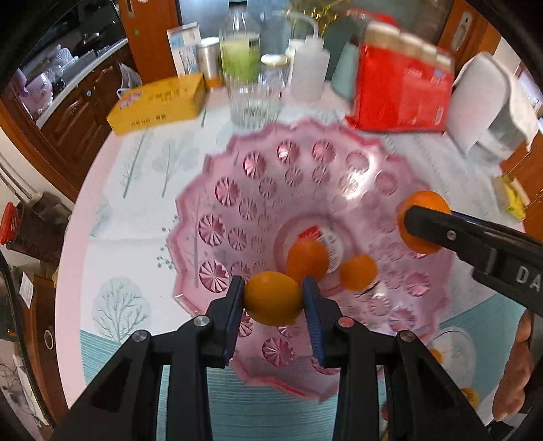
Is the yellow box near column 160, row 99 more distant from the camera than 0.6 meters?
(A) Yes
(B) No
B
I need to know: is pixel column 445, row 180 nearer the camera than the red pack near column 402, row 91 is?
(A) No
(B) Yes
A
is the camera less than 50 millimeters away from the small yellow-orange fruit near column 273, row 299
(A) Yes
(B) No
B
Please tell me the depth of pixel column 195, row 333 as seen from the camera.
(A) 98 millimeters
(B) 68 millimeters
B
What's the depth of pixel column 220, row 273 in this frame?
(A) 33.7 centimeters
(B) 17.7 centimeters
B
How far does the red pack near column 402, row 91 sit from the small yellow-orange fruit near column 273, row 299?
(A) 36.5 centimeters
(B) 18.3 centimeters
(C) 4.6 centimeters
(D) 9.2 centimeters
A
